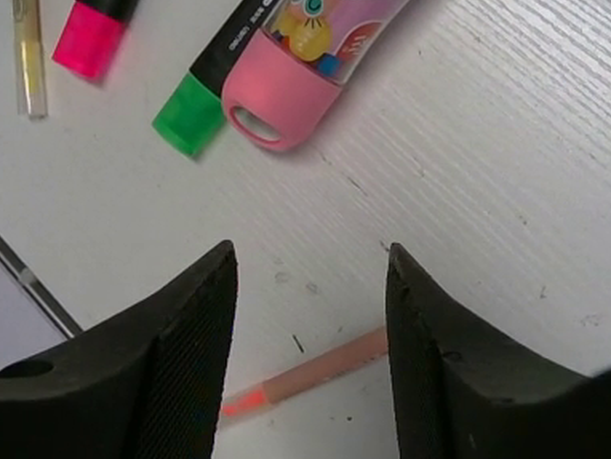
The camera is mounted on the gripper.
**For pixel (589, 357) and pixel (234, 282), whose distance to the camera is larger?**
pixel (589, 357)

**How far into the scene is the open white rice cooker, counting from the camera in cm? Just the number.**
Open white rice cooker not found.

